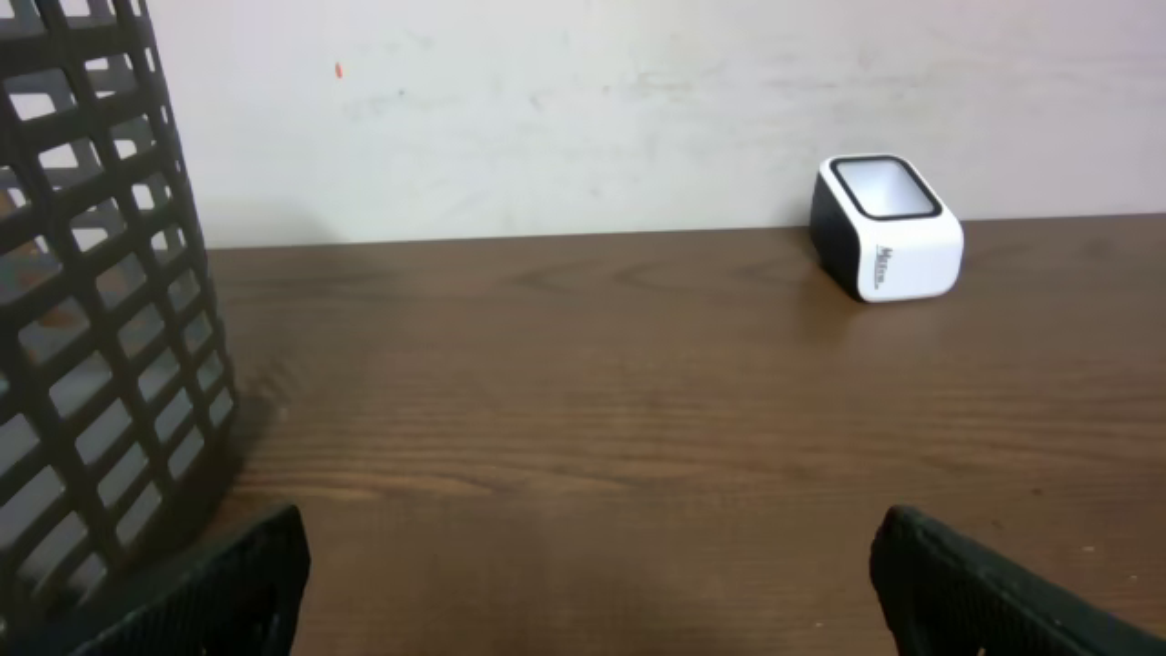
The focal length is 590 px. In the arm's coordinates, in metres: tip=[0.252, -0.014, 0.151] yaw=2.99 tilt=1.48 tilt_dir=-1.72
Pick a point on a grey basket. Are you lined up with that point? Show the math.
Grey basket: pixel (115, 363)
Spot straight below the gripper: below the picture
Error right in the picture ≈ -0.182 m
Error up in the picture ≈ 0.121 m
Picture right, in the arm's axes = (cos(yaw), sin(yaw)) = (cos(2.99), sin(2.99)) = (-0.989, 0.151)
Picture up, in the arm's axes = (-sin(yaw), cos(yaw)) = (-0.151, -0.989)
Move = error right × picture right + error up × picture up = -0.182 × (-0.989, 0.151) + 0.121 × (-0.151, -0.989) = (0.162, -0.147) m
Goal = tip + move = (0.252, -0.014) + (0.162, -0.147) = (0.414, -0.161) m
Length of the move = √(0.162² + (-0.147)²) = 0.219 m
Lined up (within 0.02 m)? 0.219 ≥ 0.02, so no
